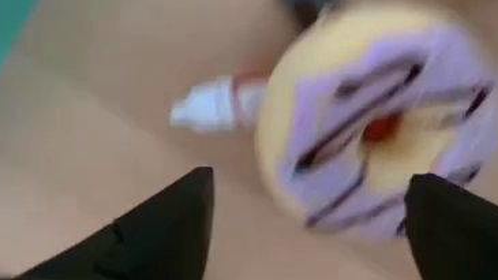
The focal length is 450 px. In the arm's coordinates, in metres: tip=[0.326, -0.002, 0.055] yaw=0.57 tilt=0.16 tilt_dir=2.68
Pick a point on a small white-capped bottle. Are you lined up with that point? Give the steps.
Small white-capped bottle: at (223, 103)
Going straight down, the gripper lands at: (312, 156)
Offset right in the image ≈ -0.033 m
Offset up in the image ≈ 0.008 m
Image right, in the arm's axes = (cos(yaw), sin(yaw)) = (cos(0.57), sin(0.57)) = (0.842, 0.540)
Image up, in the arm's axes = (-sin(yaw), cos(yaw)) = (-0.540, 0.842)
Move = offset right * image right + offset up * image up = -0.033 * (0.842, 0.540) + 0.008 * (-0.540, 0.842) = (-0.032, -0.011) m
Target = tip + move = (0.326, -0.002) + (-0.032, -0.011) = (0.294, -0.013) m
Length of the move = sqrt((-0.032)^2 + (-0.011)^2) = 0.034 m
Lined up (within 0.02 m)? 0.034 >= 0.02, so no
